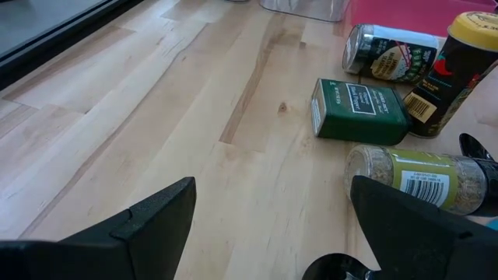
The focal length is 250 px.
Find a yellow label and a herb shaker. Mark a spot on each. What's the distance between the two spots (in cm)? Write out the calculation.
Yellow label: at (421, 108), depth ≈ 24.0 cm
Herb shaker: at (390, 54), depth ≈ 28.4 cm
Offset across the image ≈ 6.8 cm
Depth offset = 28.4 - 24.0 = 4.4 cm
Total distance = √(offset across the image² + depth offset²) = √(6.8² + 4.4²) = 8.1 cm
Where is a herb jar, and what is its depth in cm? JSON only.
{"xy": [452, 181], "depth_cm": 17.2}
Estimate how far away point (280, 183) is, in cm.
20.8
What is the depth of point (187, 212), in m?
0.096
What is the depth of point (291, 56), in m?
0.341
